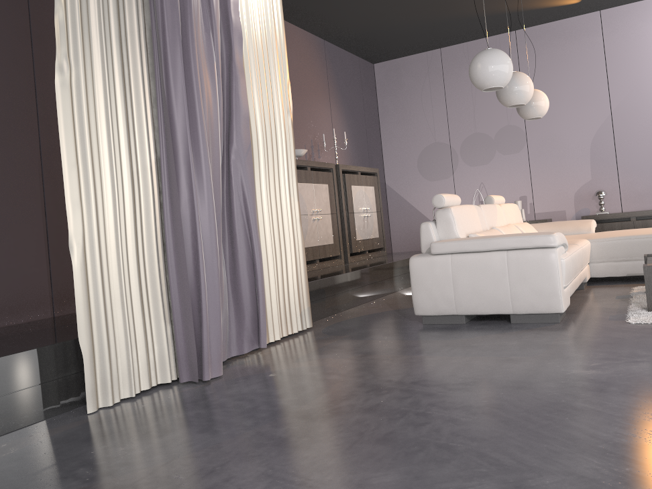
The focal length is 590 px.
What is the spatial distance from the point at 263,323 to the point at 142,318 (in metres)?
0.73

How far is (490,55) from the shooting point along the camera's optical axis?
4042 mm

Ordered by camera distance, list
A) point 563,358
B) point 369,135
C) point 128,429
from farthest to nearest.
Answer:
point 369,135
point 563,358
point 128,429

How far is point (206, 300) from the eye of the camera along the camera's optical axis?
2917mm

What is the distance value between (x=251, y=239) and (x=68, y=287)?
1344mm

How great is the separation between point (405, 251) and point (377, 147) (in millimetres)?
1524

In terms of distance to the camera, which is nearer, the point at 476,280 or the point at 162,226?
the point at 162,226

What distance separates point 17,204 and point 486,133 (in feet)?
19.4

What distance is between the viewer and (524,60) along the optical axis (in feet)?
24.5

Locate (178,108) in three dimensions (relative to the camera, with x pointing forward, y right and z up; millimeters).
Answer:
(2910, -728, 673)

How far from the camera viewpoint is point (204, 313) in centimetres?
290

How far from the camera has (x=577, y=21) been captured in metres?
7.13

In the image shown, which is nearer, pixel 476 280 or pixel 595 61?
pixel 476 280

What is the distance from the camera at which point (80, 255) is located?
253 centimetres

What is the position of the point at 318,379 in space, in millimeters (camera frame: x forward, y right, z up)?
(2735, -32, -614)

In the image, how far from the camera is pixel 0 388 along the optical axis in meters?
2.36

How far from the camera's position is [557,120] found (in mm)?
7322

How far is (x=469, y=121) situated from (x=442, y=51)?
3.41ft

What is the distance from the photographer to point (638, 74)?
270 inches

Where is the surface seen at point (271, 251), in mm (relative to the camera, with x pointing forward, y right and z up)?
(3765, -346, -41)

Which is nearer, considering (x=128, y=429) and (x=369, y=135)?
(x=128, y=429)

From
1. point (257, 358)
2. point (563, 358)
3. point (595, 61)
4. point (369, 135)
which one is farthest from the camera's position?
point (369, 135)

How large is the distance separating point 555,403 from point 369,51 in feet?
21.5
